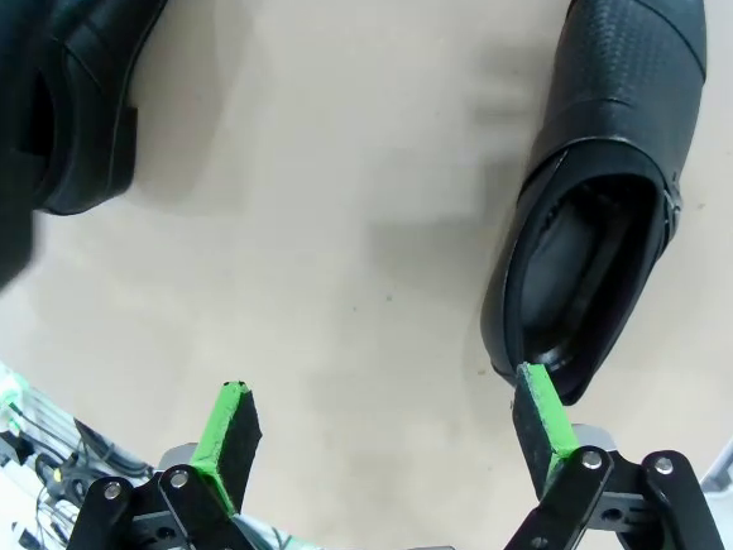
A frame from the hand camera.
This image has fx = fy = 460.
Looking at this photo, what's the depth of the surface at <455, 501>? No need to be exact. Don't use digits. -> Thirty-five centimetres
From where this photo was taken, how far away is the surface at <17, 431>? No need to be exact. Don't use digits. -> Seventy centimetres
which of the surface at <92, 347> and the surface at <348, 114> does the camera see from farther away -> The surface at <92, 347>
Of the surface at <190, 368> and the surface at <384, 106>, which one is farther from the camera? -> The surface at <190, 368>
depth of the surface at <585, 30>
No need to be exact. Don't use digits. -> Eighteen centimetres
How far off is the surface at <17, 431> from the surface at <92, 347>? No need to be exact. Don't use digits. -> Fifty-seven centimetres
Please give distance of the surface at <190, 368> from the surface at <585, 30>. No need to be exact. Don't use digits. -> Thirty-eight centimetres
